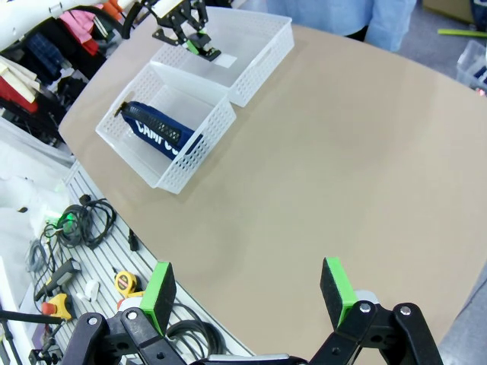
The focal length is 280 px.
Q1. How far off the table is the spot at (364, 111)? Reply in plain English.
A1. Relative to the table, the height of the spot at (364, 111) is 0 cm.

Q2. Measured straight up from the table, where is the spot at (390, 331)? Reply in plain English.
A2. Relative to the table, the height of the spot at (390, 331) is 31 cm.

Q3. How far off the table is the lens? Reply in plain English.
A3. The lens's height over the table is 42 cm.

